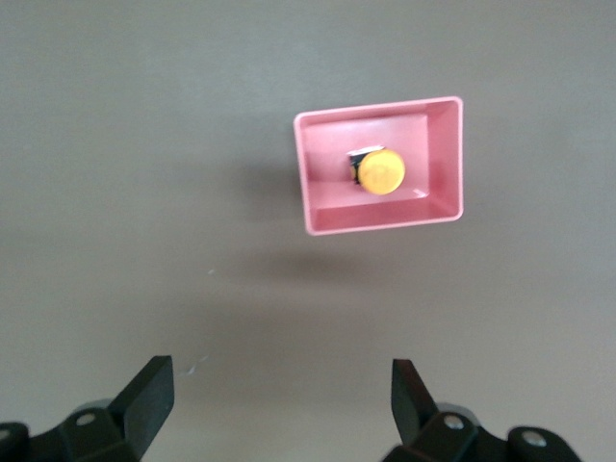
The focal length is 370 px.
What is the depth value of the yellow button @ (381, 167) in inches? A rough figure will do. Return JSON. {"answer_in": 12}
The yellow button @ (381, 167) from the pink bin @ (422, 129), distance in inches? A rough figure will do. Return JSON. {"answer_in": 4}
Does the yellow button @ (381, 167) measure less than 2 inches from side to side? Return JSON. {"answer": true}
